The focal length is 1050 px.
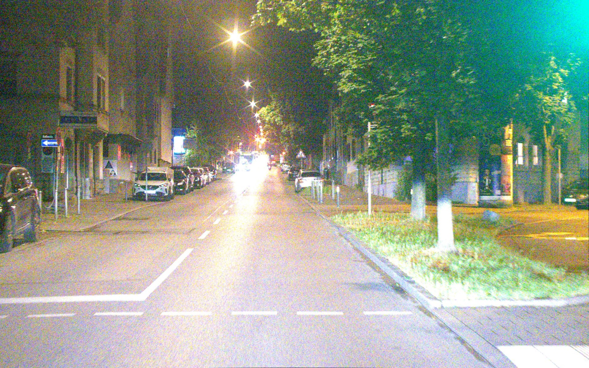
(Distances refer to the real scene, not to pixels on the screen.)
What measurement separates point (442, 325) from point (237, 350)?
2334mm

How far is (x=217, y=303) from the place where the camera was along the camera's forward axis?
465 inches

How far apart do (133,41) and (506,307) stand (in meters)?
56.6

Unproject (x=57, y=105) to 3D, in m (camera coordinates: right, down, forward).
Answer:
(-10.13, -3.20, 45.30)

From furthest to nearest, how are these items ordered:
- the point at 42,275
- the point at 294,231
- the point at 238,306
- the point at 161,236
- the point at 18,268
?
the point at 294,231 → the point at 161,236 → the point at 18,268 → the point at 42,275 → the point at 238,306

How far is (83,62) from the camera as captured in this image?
48.6m

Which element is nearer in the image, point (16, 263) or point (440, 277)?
point (440, 277)

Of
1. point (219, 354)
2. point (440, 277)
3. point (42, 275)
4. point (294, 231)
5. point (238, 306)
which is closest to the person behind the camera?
point (219, 354)

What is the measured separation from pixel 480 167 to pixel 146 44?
98.7 ft

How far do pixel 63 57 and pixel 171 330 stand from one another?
37.1 metres

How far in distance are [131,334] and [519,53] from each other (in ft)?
30.5

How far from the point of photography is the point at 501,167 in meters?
43.9

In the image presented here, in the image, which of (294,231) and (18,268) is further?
(294,231)

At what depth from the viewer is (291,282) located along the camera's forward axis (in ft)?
46.1

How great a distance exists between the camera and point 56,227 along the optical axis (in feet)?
88.2

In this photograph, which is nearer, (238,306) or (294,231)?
(238,306)

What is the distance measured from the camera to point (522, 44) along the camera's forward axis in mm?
16463

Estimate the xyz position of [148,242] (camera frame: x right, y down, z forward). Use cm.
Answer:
(-298, 128, 2164)

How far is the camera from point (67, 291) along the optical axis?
43.3 feet

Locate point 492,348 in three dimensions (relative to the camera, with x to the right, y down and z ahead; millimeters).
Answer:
(1645, 1375, 8625)

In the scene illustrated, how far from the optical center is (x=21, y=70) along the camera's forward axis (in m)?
45.4

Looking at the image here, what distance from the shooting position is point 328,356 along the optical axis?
8.44m

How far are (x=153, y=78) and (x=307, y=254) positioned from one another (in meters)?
57.4
